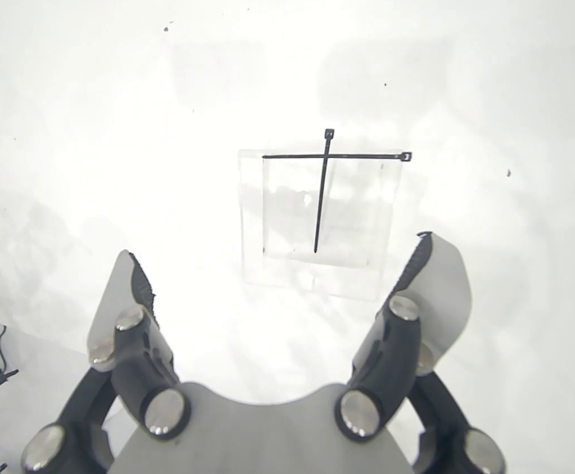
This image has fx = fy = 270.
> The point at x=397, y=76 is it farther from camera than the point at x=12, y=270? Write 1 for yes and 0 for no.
0
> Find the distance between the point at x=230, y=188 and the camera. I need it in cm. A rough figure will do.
20 cm
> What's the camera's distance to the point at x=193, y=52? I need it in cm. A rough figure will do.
17 cm
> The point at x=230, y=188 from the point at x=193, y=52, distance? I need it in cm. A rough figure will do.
10 cm
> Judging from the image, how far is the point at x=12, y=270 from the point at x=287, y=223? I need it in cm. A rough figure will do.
37 cm
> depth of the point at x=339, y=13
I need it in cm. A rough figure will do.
15 cm
